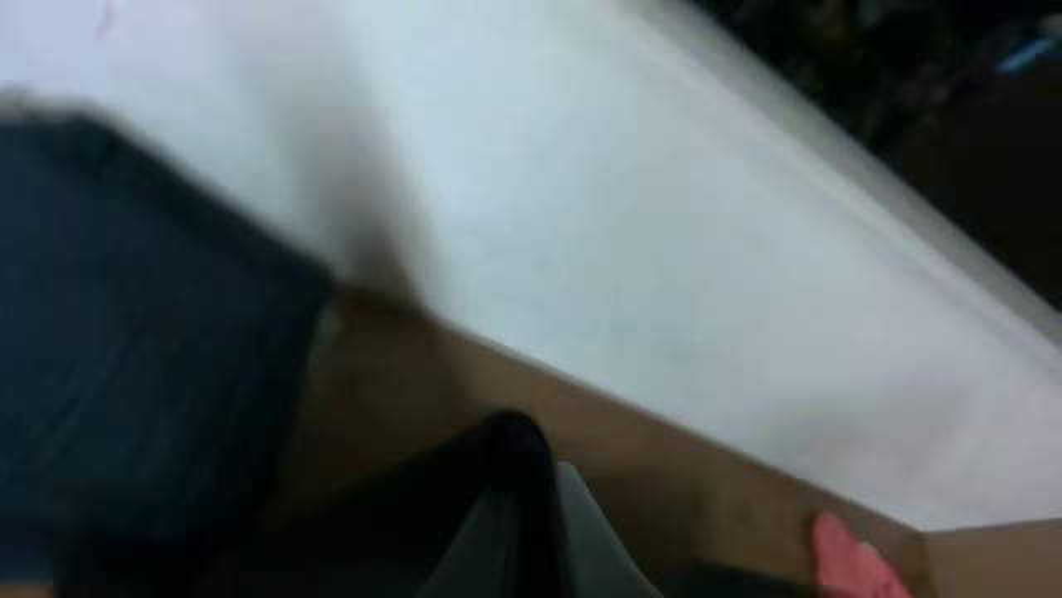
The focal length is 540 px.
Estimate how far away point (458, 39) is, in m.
0.342
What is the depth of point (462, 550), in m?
0.065
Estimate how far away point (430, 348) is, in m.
0.578
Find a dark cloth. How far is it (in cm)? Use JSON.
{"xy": [160, 308], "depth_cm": 38.5}
